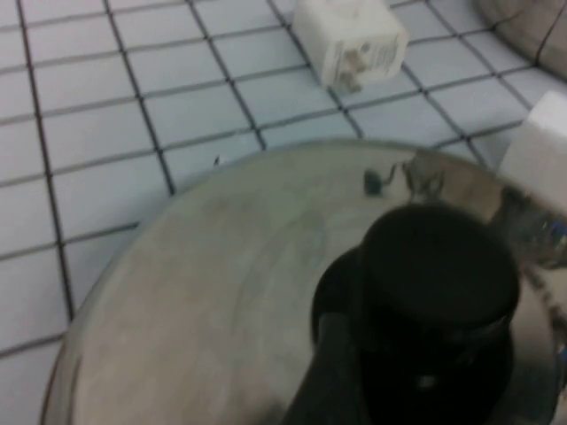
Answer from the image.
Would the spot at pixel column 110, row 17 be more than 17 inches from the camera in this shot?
Nope.
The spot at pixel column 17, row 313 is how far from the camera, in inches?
7.2 inches.
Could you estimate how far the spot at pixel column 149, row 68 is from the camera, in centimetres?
27.5 centimetres.
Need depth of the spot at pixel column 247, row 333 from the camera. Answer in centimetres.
14.3 centimetres.
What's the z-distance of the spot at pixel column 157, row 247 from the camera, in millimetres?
167 millimetres.
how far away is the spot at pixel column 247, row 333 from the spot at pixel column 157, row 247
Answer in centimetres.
4.4 centimetres.
